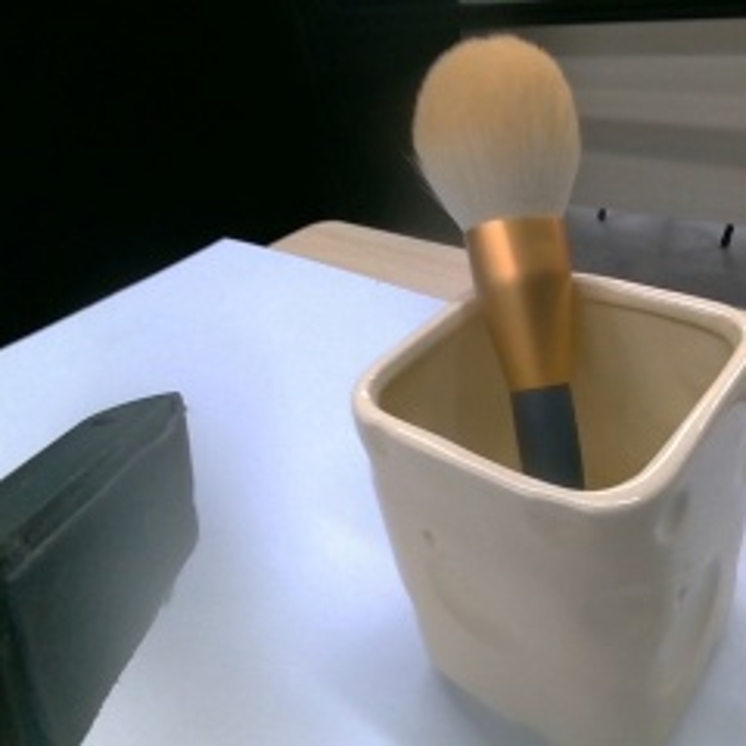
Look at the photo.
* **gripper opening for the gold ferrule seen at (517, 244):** 0.9 inches
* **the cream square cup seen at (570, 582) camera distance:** 5.4 inches
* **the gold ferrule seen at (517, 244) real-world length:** 1.8 inches
